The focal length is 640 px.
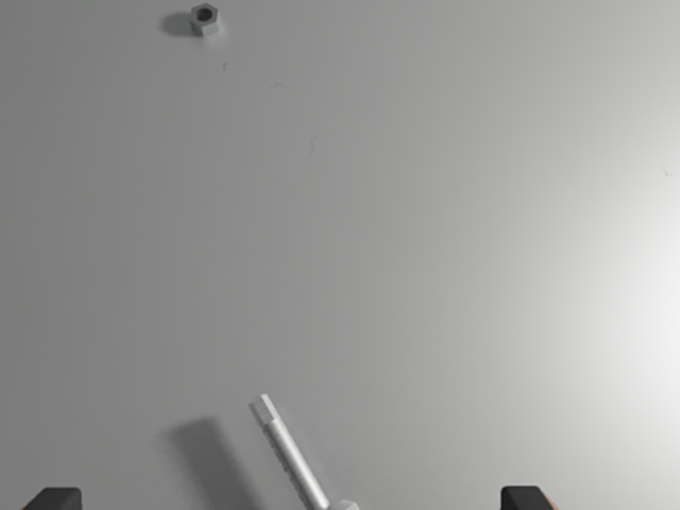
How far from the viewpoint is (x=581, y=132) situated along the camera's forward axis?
0.288 meters

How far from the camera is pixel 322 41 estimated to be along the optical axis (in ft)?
0.998

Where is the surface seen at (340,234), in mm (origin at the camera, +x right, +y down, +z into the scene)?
(0, -9, 266)

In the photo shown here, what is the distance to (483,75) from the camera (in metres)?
0.299

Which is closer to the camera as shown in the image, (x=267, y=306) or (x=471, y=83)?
(x=267, y=306)

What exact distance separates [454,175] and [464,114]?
0.108 ft

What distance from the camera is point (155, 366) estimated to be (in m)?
0.243

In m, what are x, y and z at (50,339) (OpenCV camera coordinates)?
(-0.112, 0.033, 0.246)

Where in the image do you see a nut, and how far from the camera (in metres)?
[203,14], 0.306 metres

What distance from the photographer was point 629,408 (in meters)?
0.241

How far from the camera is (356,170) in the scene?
0.911 feet

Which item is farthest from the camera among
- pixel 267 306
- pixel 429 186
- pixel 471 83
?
pixel 471 83

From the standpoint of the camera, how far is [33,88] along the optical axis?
29.1 cm

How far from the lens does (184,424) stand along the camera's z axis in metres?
0.235

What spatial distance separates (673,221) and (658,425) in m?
0.088

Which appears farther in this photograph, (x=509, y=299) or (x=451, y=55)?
(x=451, y=55)

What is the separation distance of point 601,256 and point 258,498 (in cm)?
16.6

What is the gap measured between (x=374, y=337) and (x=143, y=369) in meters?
0.089
